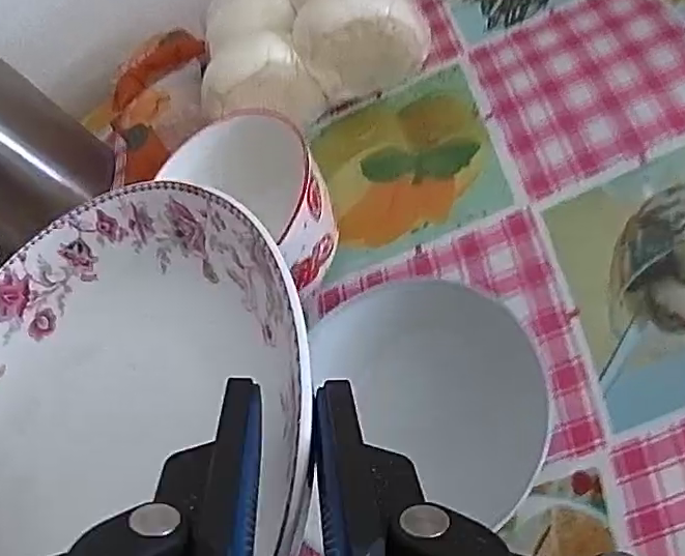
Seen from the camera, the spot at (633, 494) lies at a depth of 225 millimeters.
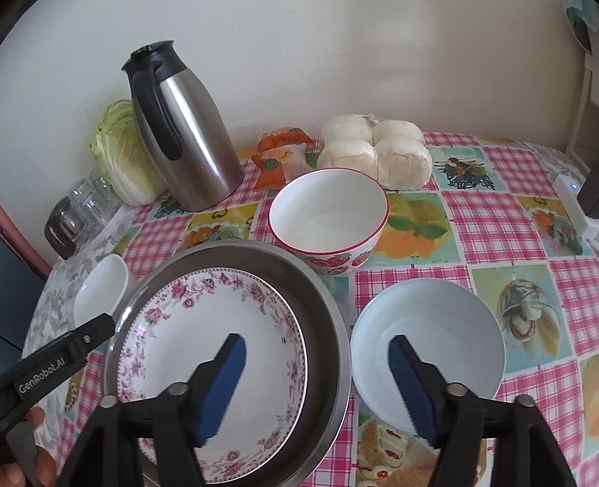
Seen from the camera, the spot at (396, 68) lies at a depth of 367 millimeters.
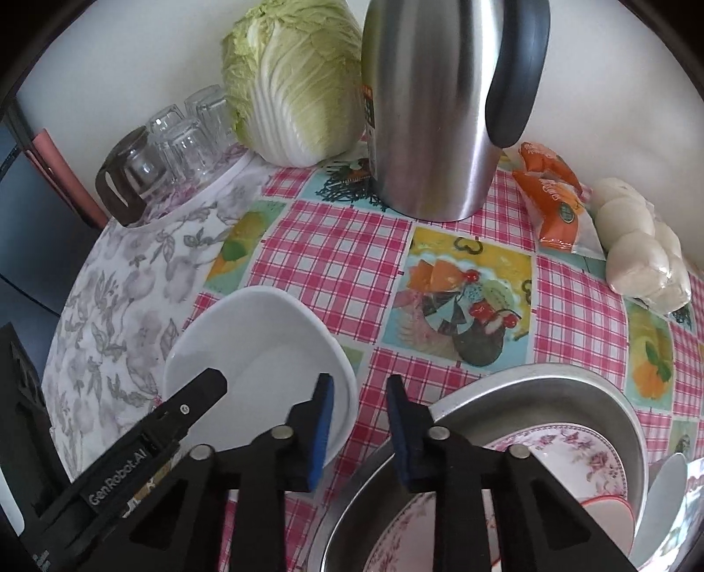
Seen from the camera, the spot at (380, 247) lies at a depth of 226 millimeters.
